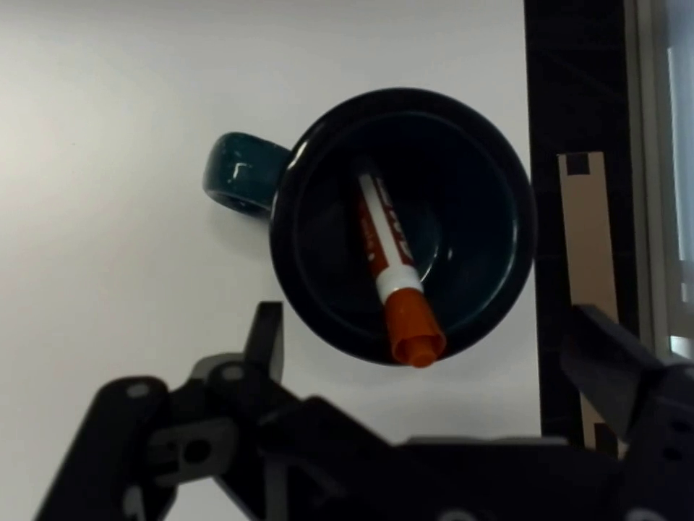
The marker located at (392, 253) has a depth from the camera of 213 mm.
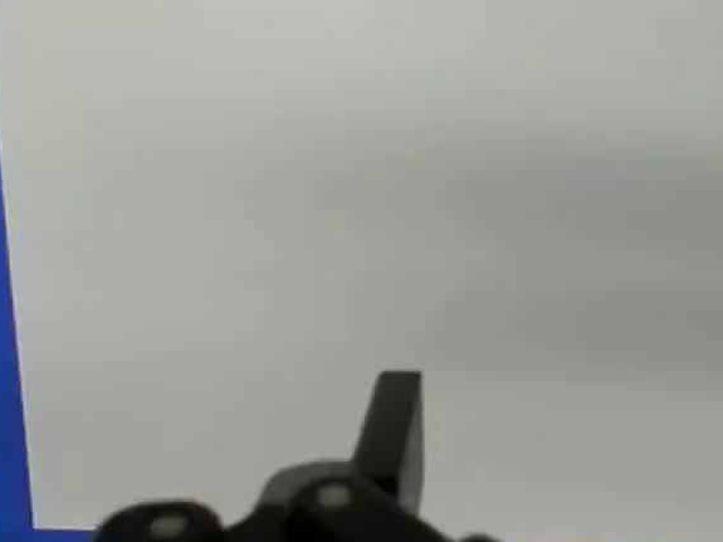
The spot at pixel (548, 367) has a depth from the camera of 524 mm.
